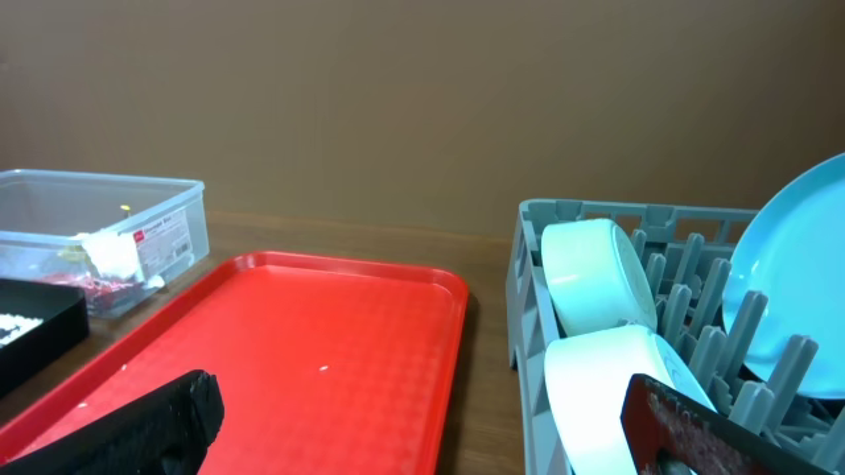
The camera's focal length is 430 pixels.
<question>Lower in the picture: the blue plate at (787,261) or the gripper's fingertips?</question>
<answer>the gripper's fingertips</answer>
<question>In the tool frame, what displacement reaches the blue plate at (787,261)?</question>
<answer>314 mm right, 99 mm down, 251 mm forward</answer>
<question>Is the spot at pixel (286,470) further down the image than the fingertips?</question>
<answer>yes</answer>
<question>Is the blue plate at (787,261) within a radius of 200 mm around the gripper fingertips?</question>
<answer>no</answer>
